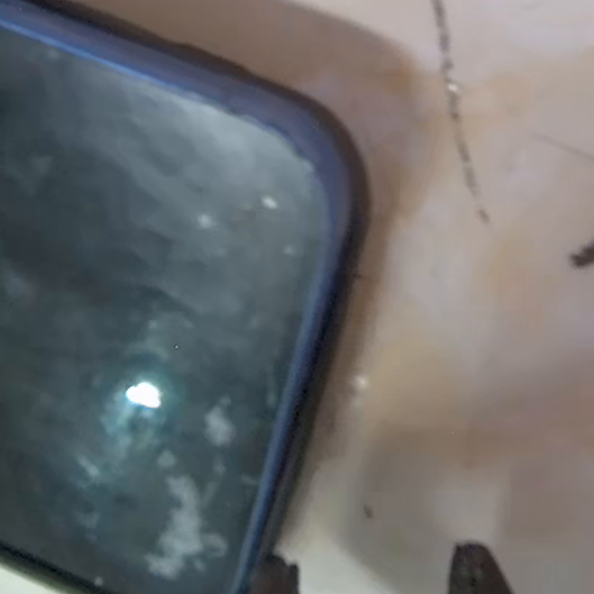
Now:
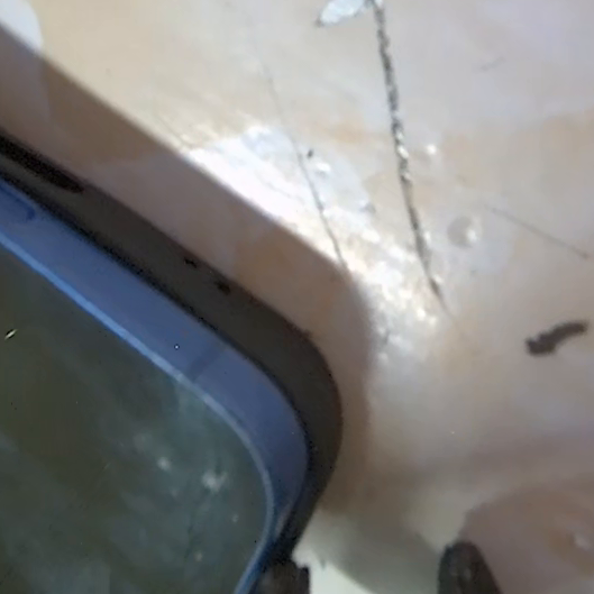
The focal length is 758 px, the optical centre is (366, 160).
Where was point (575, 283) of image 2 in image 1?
out of view
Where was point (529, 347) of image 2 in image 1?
[573, 260]
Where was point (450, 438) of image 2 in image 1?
[499, 361]
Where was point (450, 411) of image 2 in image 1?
[499, 335]
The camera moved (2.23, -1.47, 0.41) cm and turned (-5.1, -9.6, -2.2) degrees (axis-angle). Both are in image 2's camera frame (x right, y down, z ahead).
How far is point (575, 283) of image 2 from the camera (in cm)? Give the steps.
Same point in image 1: out of view, so can't triangulate
Estimated depth ≈ 8.2 cm
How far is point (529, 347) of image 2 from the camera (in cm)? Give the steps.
Same point in image 1: (573, 260)
Lens distortion: small, but non-square pixels can throw off triangulation
Estimated depth ≈ 8.5 cm
